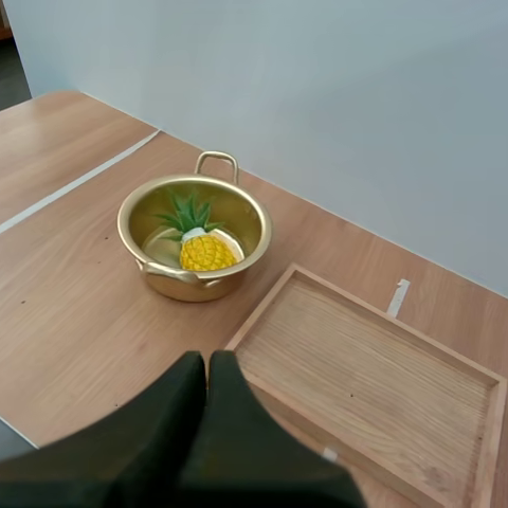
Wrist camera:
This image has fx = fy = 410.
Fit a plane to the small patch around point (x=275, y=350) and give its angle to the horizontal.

0°

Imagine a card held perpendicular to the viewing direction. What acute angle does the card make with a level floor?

44°

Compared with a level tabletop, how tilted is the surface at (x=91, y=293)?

0°

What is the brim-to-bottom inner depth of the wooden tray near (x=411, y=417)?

1.5 cm

